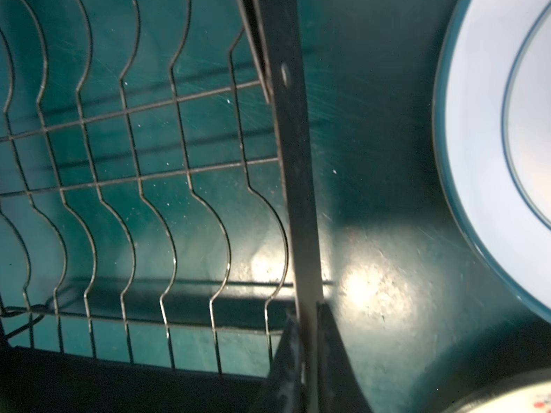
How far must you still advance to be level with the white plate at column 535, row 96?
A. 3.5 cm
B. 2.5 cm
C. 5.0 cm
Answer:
C
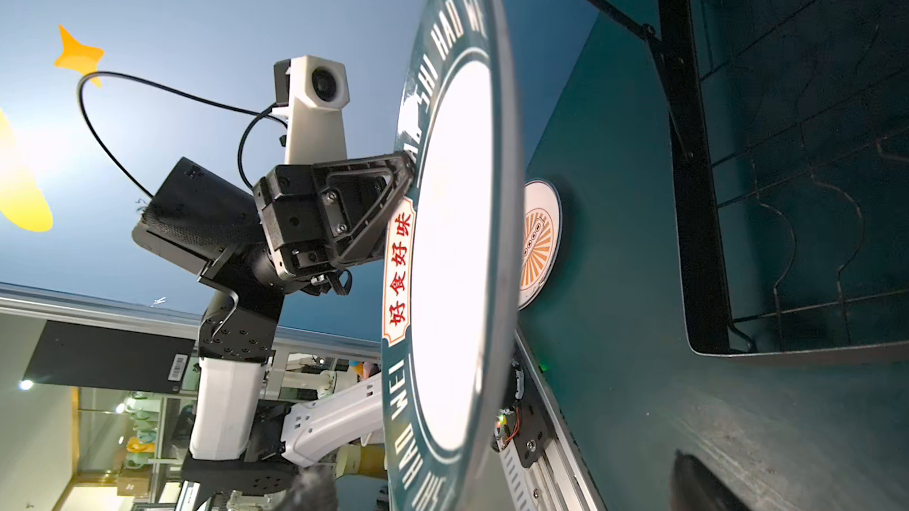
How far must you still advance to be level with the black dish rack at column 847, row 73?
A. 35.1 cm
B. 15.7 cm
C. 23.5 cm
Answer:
C
